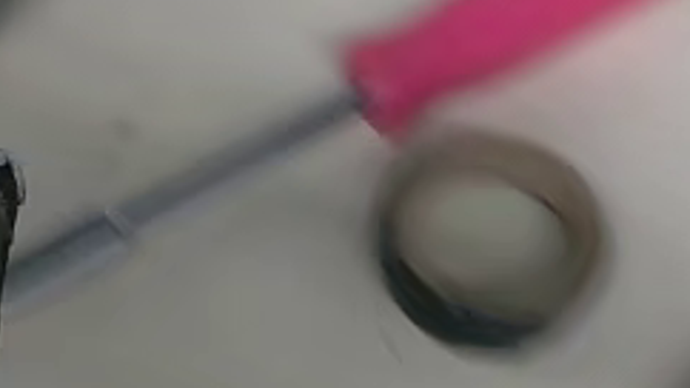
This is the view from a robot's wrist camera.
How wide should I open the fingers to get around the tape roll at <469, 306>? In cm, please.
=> 4.3 centimeters
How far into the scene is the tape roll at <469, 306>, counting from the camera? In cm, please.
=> 19.8 centimeters
